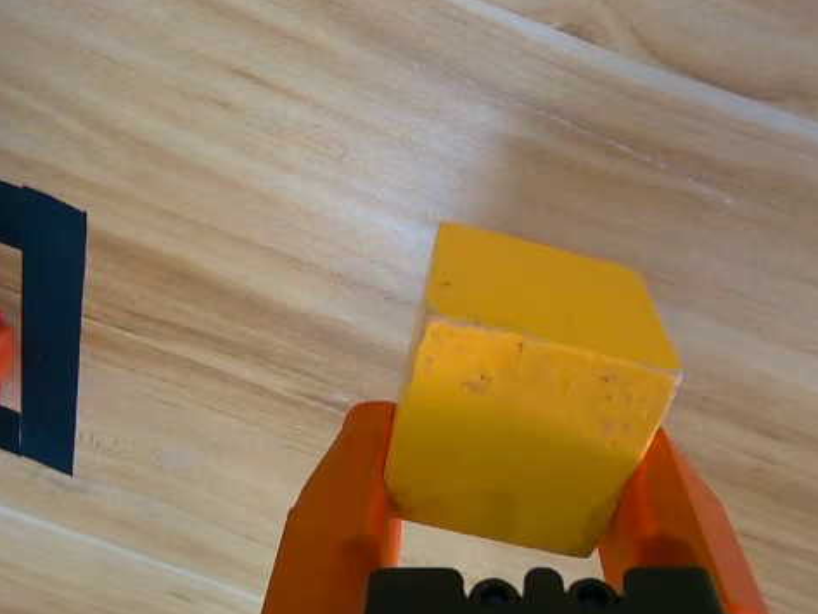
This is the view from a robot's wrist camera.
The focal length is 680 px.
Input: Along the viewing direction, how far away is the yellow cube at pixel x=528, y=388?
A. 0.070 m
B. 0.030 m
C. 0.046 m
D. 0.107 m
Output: D
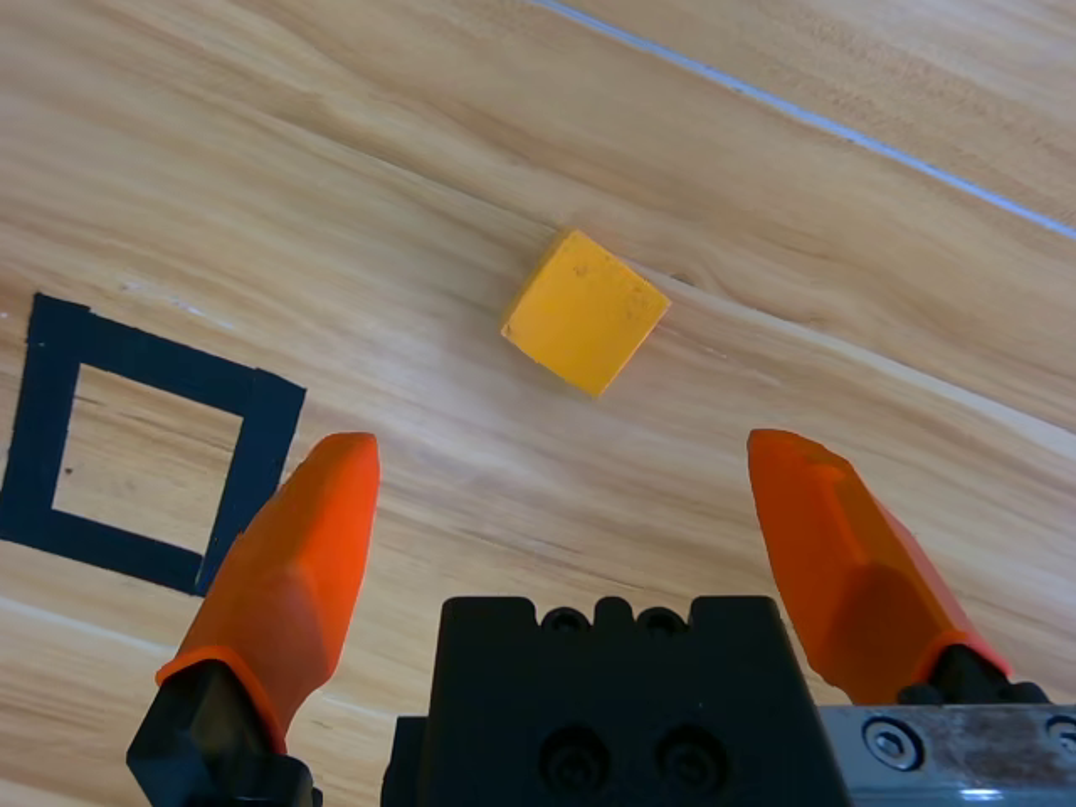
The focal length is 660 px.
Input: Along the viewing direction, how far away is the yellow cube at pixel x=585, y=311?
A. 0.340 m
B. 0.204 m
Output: B
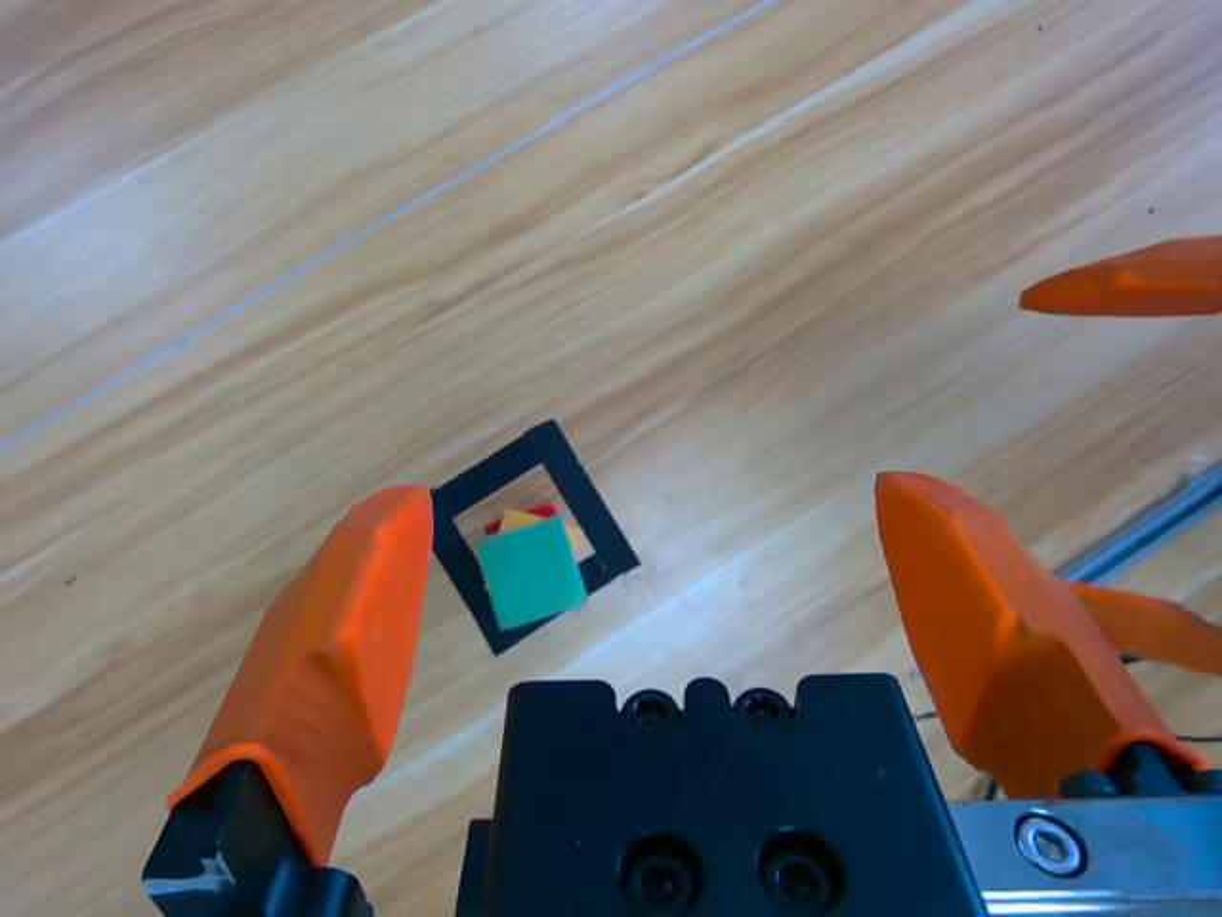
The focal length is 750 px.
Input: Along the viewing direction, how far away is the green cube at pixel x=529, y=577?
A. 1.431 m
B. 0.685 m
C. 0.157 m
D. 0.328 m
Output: D
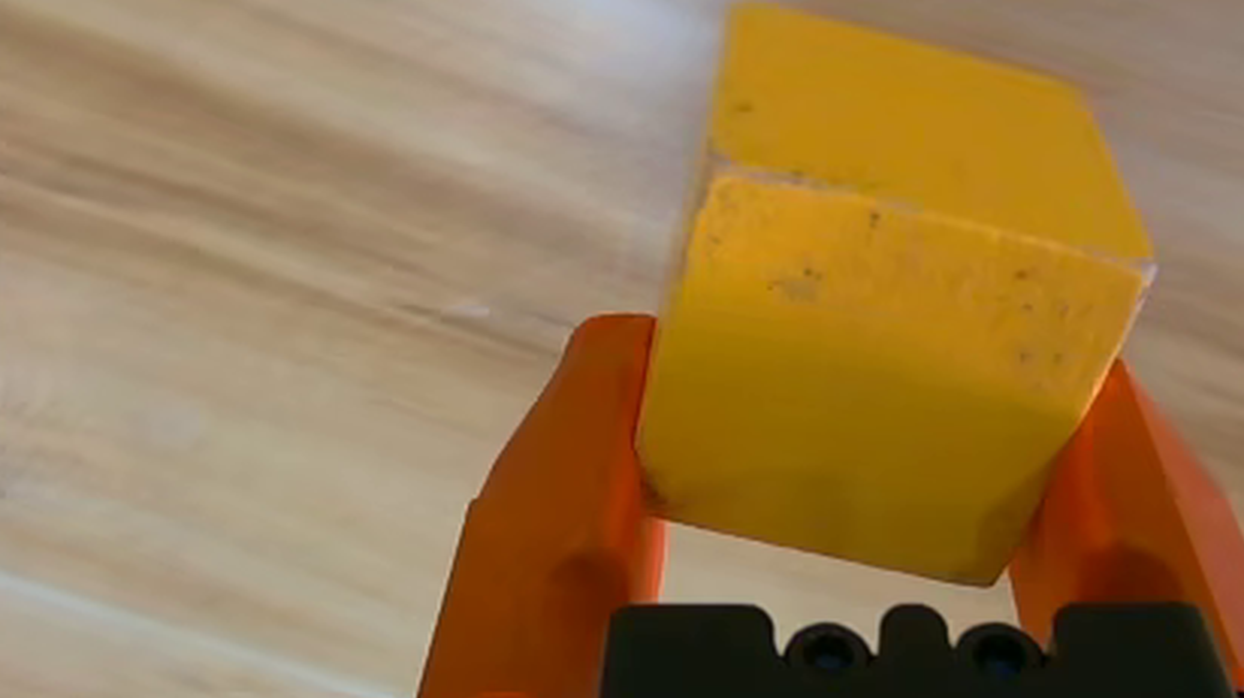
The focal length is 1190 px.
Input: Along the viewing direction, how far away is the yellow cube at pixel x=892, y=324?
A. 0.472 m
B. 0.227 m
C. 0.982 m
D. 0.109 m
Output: D
